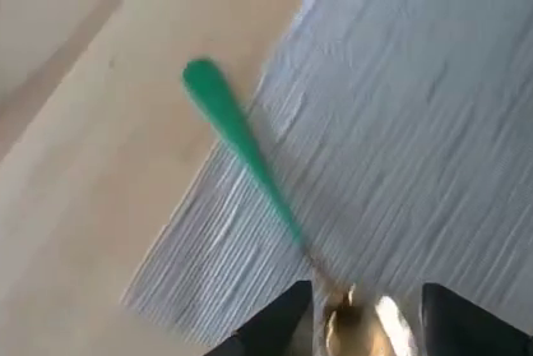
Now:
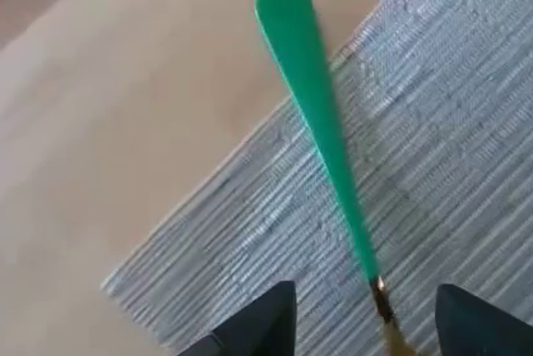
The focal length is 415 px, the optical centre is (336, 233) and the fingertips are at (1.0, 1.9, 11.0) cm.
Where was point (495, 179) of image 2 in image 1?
[367, 161]
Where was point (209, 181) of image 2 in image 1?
[181, 205]
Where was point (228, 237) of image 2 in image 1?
[202, 242]
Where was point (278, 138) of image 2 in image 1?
[219, 167]
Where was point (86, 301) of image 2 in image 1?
[110, 315]
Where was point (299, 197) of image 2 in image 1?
[243, 202]
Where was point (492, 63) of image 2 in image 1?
[350, 84]
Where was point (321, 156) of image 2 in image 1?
[251, 172]
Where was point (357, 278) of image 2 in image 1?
[294, 246]
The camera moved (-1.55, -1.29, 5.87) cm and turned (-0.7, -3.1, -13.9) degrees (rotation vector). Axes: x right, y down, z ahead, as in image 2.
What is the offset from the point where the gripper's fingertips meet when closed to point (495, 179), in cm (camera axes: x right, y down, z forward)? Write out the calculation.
Match in image 1: (367, 161)
Lens distortion: small
Corrected for the turn = (367, 161) rotated by (0.7, 3.1, 13.9) degrees = (407, 168)
Disparity in x = 407 - 495 = -88 px
Pixels from centre = 407 - 336 = 71 px
Depth = (focal length * move right - pixels from centre * move ahead) / disparity = (415 * (-1.55) - 71 * 5.87) / (-88) = (-643.25 - 416.77) / (-88) = -1060.02 / (-88) = 12.0 cm
Right of the camera = (x - centre x) * depth / focal length = (495 - 336) * 12.0 / 415 = 4.6 cm
Down from the camera = (y - centre y) * depth / focal length = (179 - 233) * 12.0 / 415 = -1.6 cm
From the fingertips = (right, down, depth) - fingertips = (4.6, -1.6, 12.0) - (1.0, 1.9, 11.0) = (3.6, -3.5, 1.0) cm
Is that point where the fingertips would close? no
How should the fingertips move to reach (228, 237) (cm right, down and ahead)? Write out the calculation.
Match in image 1: (202, 242)
Lens distortion: small
Corrected for the turn = (202, 242) rotated by (0.7, 3.1, 13.9) degrees = (228, 208)
Disparity in y = 208 - 237 = -29 px
Pixels from centre = 208 - 233 = -25 px
Depth = (focal length * move down - pixels from centre * move ahead) / disparity = (415 * (-1.29) - (-25) * 5.87) / (-29) = (-535.35 - (-146.75)) / (-29) = -388.6 / (-29) = 13.4 cm
Right of the camera = (x - centre x) * depth / focal length = (228 - 336) * 13.4 / 415 = -3.5 cm
Down from the camera = (y - centre y) * depth / focal length = (237 - 233) * 13.4 / 415 = 0.1 cm
From the fingertips = (right, down, depth) - fingertips = (-3.5, 0.1, 13.4) - (1.0, 1.9, 11.0) = (-4.5, -1.8, 2.4) cm
Is that point where the fingertips would close? no
